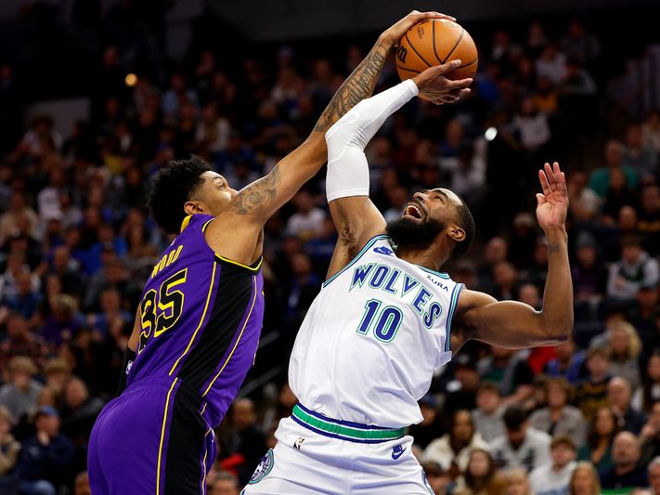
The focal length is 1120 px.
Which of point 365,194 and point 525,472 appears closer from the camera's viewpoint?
point 365,194

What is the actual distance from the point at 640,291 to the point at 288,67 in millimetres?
8644

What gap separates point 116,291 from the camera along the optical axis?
43.6 ft

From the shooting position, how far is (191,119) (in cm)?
1766

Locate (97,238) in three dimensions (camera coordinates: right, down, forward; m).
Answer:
(-3.18, -0.13, 15.30)

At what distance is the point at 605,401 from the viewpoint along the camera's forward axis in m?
10.2

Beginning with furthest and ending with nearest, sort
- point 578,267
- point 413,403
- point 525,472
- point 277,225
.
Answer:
point 277,225 → point 578,267 → point 525,472 → point 413,403

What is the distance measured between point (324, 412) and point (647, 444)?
555 centimetres

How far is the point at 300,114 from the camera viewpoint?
17177 mm

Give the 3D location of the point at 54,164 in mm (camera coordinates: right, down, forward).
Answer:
(-4304, -1290, 17460)

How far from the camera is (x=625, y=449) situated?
9198mm

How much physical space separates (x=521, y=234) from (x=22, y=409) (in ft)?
19.5

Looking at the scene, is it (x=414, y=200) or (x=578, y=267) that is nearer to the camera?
(x=414, y=200)

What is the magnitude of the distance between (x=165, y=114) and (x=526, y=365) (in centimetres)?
931

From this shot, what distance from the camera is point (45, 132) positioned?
61.1ft

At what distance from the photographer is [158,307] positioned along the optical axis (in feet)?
16.1

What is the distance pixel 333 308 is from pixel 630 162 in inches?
405

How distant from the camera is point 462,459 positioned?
989 centimetres

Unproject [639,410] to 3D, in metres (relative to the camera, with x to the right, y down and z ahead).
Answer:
(2.83, 1.50, 10.21)

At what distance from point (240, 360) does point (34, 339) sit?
348 inches

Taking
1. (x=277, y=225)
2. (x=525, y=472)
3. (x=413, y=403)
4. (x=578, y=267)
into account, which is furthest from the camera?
(x=277, y=225)

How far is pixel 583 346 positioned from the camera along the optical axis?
1166cm

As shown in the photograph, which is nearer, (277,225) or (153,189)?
(153,189)
